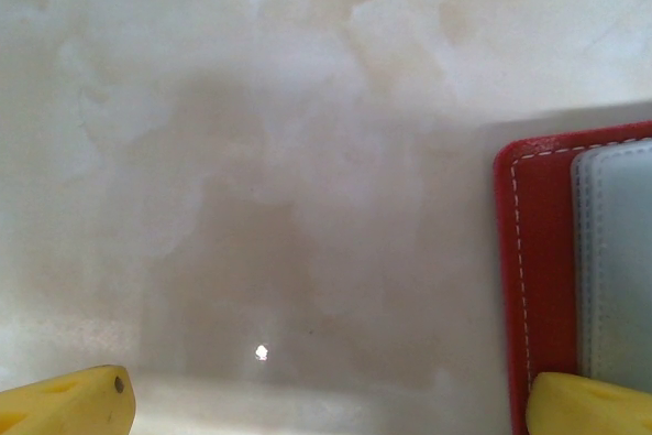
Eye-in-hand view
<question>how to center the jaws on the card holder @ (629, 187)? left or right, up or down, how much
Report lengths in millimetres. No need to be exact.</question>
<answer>right by 53 mm, up by 45 mm</answer>
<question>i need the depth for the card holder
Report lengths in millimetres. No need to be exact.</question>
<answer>77 mm</answer>
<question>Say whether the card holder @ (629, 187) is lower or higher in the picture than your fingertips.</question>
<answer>higher</answer>
